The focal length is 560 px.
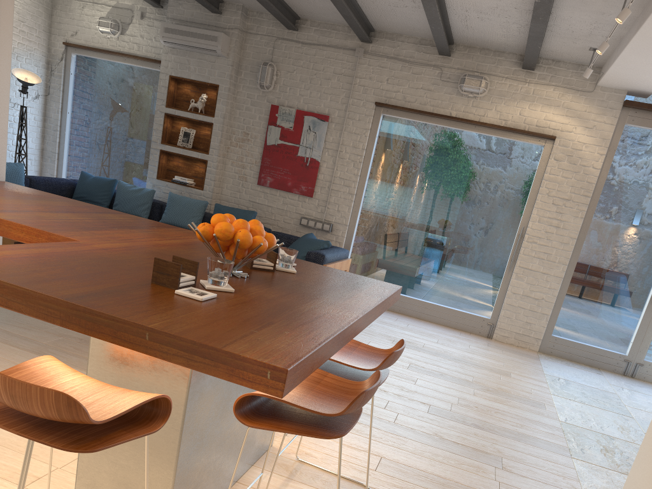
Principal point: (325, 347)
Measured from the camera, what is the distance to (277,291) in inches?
80.0

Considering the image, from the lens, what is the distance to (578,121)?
5848mm

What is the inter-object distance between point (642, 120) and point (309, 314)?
5.59 m

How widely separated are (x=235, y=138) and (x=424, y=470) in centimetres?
541

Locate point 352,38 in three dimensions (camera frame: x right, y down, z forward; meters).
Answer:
(0.30, -3.51, 6.30)

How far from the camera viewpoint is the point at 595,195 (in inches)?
236

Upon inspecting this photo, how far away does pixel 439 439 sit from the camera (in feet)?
11.2

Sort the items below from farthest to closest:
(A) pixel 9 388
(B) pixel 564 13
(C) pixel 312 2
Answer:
1. (C) pixel 312 2
2. (B) pixel 564 13
3. (A) pixel 9 388

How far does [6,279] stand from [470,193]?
577 centimetres

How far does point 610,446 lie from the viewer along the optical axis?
3.96 meters

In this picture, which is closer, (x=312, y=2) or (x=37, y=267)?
(x=37, y=267)

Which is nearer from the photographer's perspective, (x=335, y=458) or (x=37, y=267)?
(x=37, y=267)

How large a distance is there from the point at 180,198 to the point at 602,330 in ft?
17.0

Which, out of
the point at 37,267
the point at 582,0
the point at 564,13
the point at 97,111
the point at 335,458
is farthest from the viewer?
the point at 97,111

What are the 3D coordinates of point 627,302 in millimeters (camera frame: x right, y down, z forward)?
(3355, -510, 6176)

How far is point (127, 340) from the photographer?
4.45 feet

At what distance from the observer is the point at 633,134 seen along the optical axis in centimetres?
582

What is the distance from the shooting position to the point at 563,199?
6.05 meters

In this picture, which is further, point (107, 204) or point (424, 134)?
point (107, 204)

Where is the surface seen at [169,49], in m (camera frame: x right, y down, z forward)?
(-1.90, -3.63, 6.75)

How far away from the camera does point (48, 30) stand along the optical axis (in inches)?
287

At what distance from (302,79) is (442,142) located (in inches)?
71.6

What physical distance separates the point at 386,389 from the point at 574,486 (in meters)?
1.40
